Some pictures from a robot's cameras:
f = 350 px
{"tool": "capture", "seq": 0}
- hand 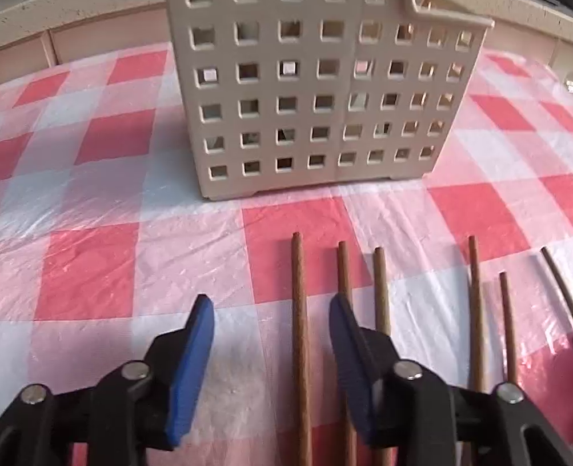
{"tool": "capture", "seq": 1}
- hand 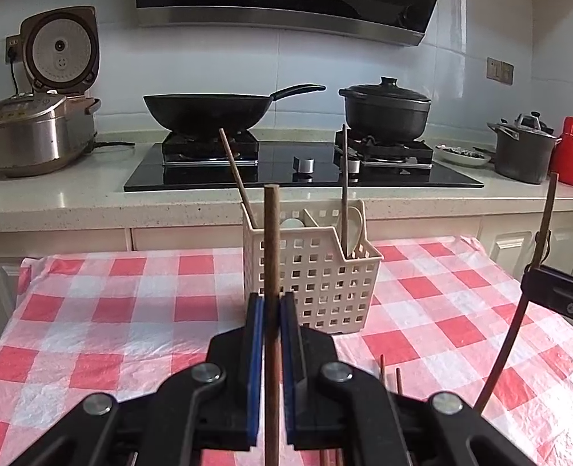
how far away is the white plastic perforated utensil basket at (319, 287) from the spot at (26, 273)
about 0.502 metres
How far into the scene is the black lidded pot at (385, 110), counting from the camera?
about 0.788 metres
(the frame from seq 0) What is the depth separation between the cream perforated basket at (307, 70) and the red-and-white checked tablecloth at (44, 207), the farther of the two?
about 0.047 metres
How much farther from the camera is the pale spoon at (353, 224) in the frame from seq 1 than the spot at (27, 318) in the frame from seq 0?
0.288 metres
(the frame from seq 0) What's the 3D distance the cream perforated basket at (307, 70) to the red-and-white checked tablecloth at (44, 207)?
about 0.175 metres
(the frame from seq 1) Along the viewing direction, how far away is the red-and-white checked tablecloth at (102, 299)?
about 0.441 metres
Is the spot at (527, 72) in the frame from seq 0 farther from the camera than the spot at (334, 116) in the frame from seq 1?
no
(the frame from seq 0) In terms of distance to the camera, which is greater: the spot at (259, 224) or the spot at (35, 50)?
the spot at (35, 50)
